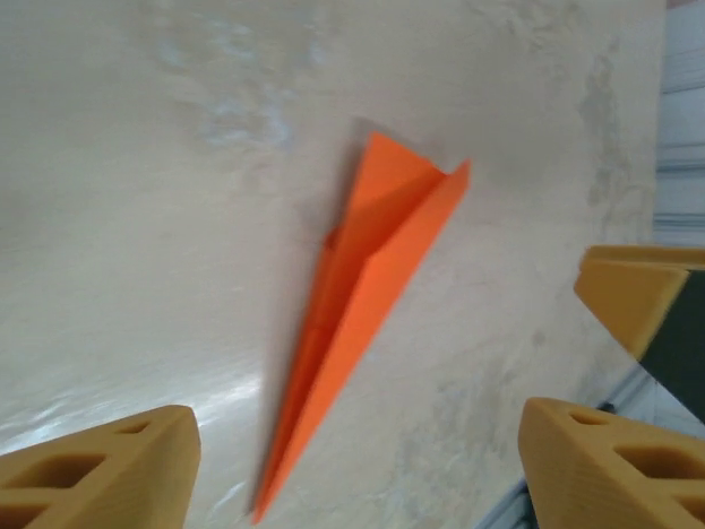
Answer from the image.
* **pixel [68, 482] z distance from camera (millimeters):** 73
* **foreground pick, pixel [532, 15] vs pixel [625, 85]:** pixel [532, 15]
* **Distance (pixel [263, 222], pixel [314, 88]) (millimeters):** 69
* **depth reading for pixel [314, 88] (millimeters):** 208
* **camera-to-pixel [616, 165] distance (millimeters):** 476
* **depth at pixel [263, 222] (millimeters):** 198
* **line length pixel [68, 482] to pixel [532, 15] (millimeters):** 389
